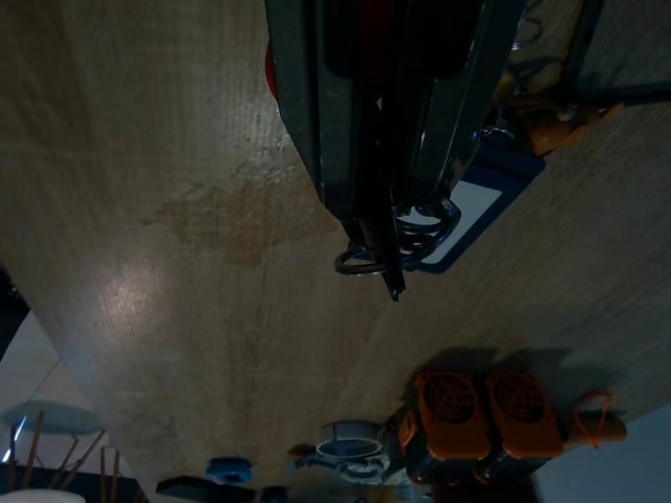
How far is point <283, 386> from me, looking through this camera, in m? 0.423 metres
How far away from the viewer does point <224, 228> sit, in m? 0.250 metres
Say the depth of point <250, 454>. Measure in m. 0.604 metres
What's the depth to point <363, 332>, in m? 0.348 metres
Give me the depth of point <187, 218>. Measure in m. 0.241 metres
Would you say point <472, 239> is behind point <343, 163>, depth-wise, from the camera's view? yes
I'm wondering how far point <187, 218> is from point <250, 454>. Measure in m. 0.478 metres
